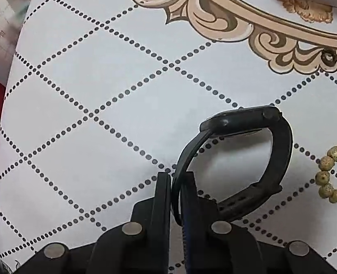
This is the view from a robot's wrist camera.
Q1. What's the distance to the tablecloth seen at [98, 64] from the camera position?
A1. 16.4 cm.

Q2. What's the distance to the spot at [159, 4] from the camera position?
A2. 16.4 cm.

Q3. What's the distance to the black watch seen at [235, 158] from the camera position?
A3. 14.8 cm.

Q4. What's the distance to the spot at [335, 38] from the camera position?
A4. 14.6 cm.

Q5. What's the distance to the spot at [294, 232] from the camera position?
A5. 13.9 cm.

Q6. What's the distance to the spot at [120, 34] from the camera position?
A6. 16.4 cm.

